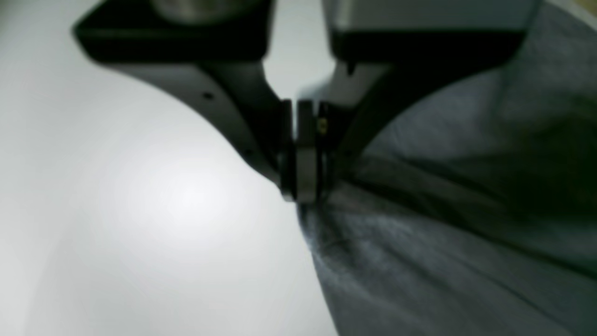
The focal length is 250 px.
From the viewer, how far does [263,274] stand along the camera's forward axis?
0.711 feet

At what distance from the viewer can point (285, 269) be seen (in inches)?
8.44

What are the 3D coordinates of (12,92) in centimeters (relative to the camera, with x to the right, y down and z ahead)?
(-38.5, -10.2, 32.5)

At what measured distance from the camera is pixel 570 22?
0.711ft

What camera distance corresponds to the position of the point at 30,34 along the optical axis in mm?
344

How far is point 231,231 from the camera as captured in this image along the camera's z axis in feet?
0.757

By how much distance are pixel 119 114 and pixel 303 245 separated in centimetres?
24.9

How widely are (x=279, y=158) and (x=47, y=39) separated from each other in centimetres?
44.3

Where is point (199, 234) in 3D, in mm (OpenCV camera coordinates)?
(-93, 62, 235)

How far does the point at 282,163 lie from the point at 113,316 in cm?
25.1

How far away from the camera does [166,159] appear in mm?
260

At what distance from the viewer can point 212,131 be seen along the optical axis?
258mm

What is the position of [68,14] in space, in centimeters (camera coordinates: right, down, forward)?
(-31.4, -20.8, 33.6)

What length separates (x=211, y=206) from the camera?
0.787 feet

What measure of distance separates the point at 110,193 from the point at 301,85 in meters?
0.225

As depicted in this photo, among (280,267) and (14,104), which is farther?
(14,104)

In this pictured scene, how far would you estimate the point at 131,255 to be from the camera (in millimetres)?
241

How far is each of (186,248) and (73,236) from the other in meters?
0.126

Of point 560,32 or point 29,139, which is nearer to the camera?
point 560,32

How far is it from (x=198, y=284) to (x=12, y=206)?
0.834ft
